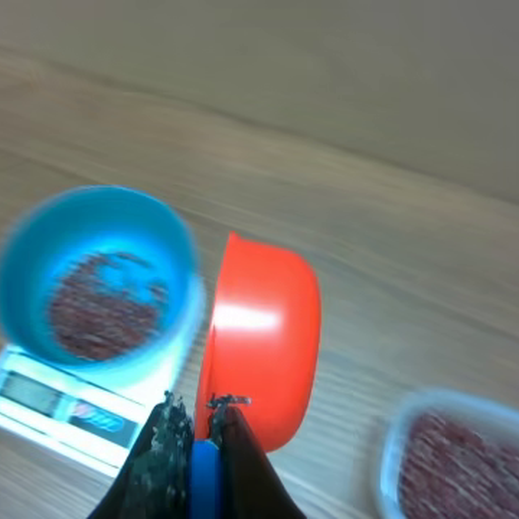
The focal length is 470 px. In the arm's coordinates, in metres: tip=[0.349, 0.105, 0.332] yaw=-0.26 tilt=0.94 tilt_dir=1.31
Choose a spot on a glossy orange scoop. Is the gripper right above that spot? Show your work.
Glossy orange scoop: pixel (264, 332)
Spot straight below the gripper: (211, 496)
Error right in the image ≈ 0.015 m
Error up in the image ≈ 0.027 m
Image right, in the arm's axes = (cos(yaw), sin(yaw)) = (cos(-0.26), sin(-0.26)) = (0.966, -0.257)
Image up, in the arm's axes = (-sin(yaw), cos(yaw)) = (0.257, 0.966)
Move = error right · image right + error up · image up = 0.015 · (0.966, -0.257) + 0.027 · (0.257, 0.966) = (0.021, 0.022) m
New position = tip + move = (0.349, 0.105) + (0.021, 0.022) = (0.370, 0.127) m
Distance to move = √(0.021² + 0.022²) = 0.030 m
Lined up (within 0.02 m)? 0.030 ≥ 0.02, so no
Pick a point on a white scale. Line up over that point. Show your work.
White scale: pixel (78, 410)
Spot straight below the gripper: (211, 496)
Error right in the image ≈ -0.117 m
Error up in the image ≈ 0.067 m
Image right, in the arm's axes = (cos(yaw), sin(yaw)) = (cos(-0.26), sin(-0.26)) = (0.966, -0.257)
Image up, in the arm's axes = (-sin(yaw), cos(yaw)) = (0.257, 0.966)
Move = error right · image right + error up · image up = -0.117 · (0.966, -0.257) + 0.067 · (0.257, 0.966) = (-0.096, 0.095) m
New position = tip + move = (0.349, 0.105) + (-0.096, 0.095) = (0.253, 0.200) m
Distance to move = √((-0.096)² + 0.095²) = 0.135 m
Lined up already (within 0.02 m)? 0.135 ≥ 0.02, so no
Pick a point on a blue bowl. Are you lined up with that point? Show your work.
Blue bowl: pixel (101, 218)
Spot straight below the gripper: (211, 496)
Error right in the image ≈ -0.105 m
Error up in the image ≈ 0.234 m
Image right, in the arm's axes = (cos(yaw), sin(yaw)) = (cos(-0.26), sin(-0.26)) = (0.966, -0.257)
Image up, in the arm's axes = (-sin(yaw), cos(yaw)) = (0.257, 0.966)
Move = error right · image right + error up · image up = -0.105 · (0.966, -0.257) + 0.234 · (0.257, 0.966) = (-0.041, 0.253) m
New position = tip + move = (0.349, 0.105) + (-0.041, 0.253) = (0.308, 0.358) m
Distance to move = √((-0.041)² + 0.253²) = 0.256 m
Lined up (within 0.02 m)? 0.256 ≥ 0.02, so no
